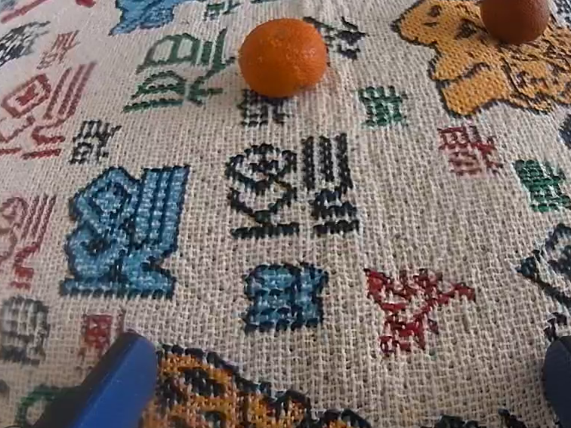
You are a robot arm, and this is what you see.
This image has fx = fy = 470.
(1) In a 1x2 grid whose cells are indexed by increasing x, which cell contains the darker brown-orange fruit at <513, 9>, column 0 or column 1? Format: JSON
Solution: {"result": "column 1"}
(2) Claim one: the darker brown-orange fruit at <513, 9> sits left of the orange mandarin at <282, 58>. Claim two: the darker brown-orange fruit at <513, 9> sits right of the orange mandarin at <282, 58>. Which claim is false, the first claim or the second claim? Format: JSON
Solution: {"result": "the first claim"}
